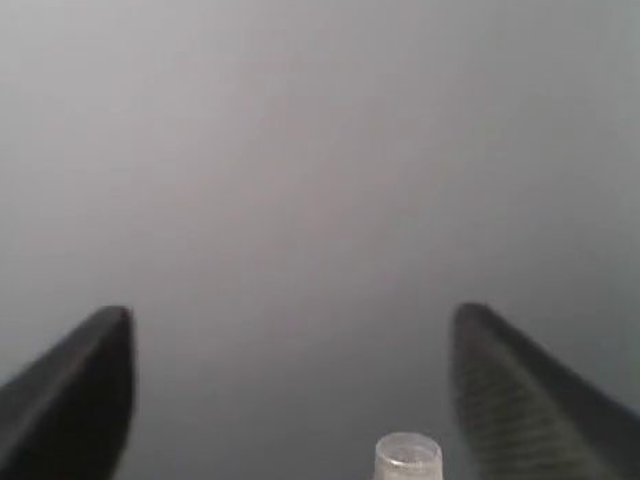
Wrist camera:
### Report the point-to-point distance between the surface at (46, 325) and the surface at (183, 90). Roughly is fine. Reply in plain English.
Approximately 34 cm.

### If you measured from the camera, would the surface at (183, 90) or the surface at (362, 309) be closer? Reply in plain English.
The surface at (183, 90) is nearer.

### Quick check: how far is the surface at (401, 328) from the surface at (255, 158)? Roughly is fine. Reply in plain English.
It comes to 34 cm.

### Identify whichever of the surface at (46, 325) and the surface at (401, 328) lies farther from the camera. Reply in plain English.
Probably the surface at (401, 328).

### Measure the straight-line distance from the surface at (362, 309) to the surface at (143, 263). Roughly is fine. Reply in plain English.
The distance is about 32 cm.

### Give the depth of the surface at (143, 263) relative to the camera. Roughly is fine. Reply in plain English.
The surface at (143, 263) sits about 87 cm away.

### Tell me the distance from the camera to the surface at (255, 158). Roughly is fine. Reply in plain English.
It's roughly 90 cm from the lens.

